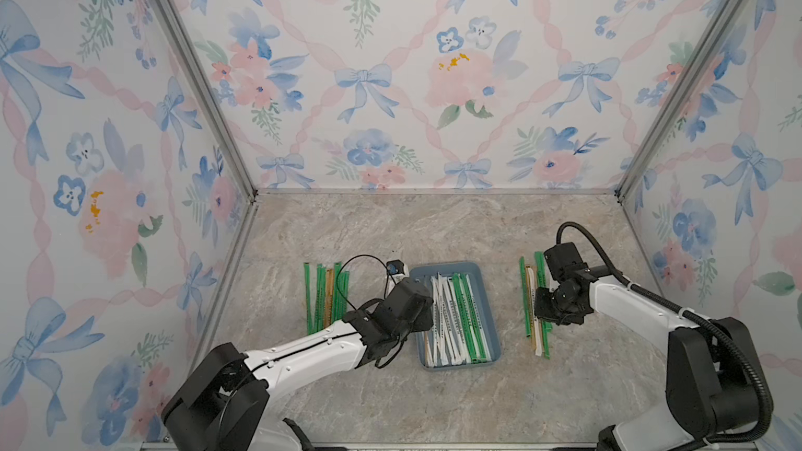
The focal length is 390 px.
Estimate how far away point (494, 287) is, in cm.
102.4
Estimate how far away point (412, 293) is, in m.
0.649
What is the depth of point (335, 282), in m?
1.026
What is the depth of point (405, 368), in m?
0.891
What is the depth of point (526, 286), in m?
1.019
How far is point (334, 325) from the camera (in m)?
0.595
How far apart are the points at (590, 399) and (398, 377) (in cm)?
41.9
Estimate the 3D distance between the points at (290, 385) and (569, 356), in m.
0.668
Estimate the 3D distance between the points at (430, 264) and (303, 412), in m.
0.470
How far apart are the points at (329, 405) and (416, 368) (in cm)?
20.4
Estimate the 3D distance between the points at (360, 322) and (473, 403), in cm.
37.7
